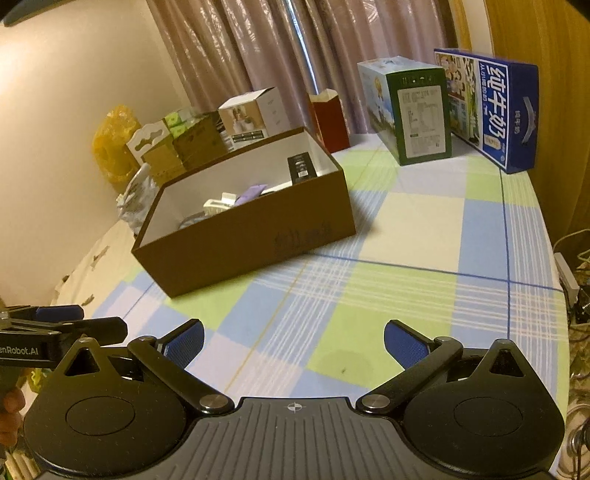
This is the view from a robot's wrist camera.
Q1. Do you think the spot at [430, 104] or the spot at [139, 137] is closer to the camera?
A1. spot at [430, 104]

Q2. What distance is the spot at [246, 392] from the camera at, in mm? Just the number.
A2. 290

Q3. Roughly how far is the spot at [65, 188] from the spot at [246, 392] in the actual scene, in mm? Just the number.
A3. 1730

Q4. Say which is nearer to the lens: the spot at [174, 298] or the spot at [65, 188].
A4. spot at [174, 298]

